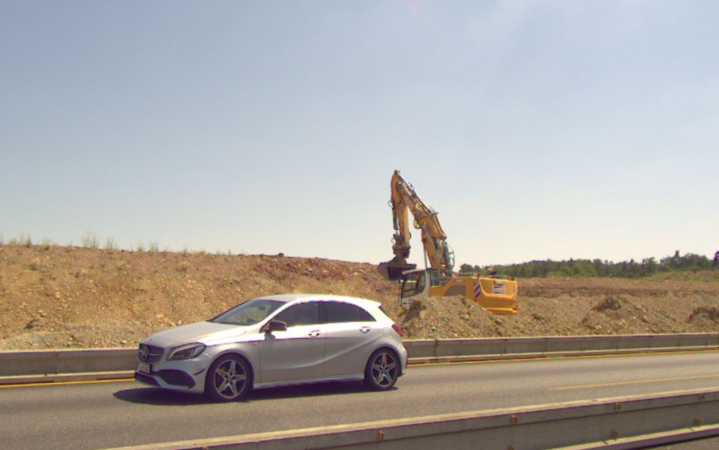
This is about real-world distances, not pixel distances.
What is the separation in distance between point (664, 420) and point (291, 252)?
43.1m

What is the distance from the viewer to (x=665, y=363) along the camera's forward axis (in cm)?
1559

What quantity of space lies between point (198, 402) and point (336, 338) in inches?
96.3

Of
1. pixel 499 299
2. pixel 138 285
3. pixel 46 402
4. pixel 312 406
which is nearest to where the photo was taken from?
pixel 46 402

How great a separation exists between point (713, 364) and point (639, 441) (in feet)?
31.6

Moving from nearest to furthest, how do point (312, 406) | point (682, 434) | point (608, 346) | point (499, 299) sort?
point (682, 434) → point (312, 406) → point (608, 346) → point (499, 299)

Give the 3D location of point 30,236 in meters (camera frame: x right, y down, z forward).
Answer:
(-19.45, 0.52, 38.65)

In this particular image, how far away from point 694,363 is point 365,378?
27.3 ft

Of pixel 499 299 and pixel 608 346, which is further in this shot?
pixel 499 299

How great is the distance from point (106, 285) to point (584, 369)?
3009cm

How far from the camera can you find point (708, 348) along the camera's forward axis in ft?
67.9

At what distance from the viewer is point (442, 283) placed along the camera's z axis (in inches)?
1226

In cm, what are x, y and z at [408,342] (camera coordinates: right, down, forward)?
(76, 181, 1114)

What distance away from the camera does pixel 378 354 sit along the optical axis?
10672 mm

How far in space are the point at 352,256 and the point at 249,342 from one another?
43860 millimetres

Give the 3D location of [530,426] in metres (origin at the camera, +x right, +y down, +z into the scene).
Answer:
(1.53, 1.75, 6.38)

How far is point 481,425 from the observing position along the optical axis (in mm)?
5902

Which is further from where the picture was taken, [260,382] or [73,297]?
[73,297]

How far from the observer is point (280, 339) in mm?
9625

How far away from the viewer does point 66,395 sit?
4.75 meters

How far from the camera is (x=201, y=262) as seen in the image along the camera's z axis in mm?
44324

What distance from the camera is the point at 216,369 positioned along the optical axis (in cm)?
926

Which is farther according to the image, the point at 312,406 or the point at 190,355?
the point at 190,355
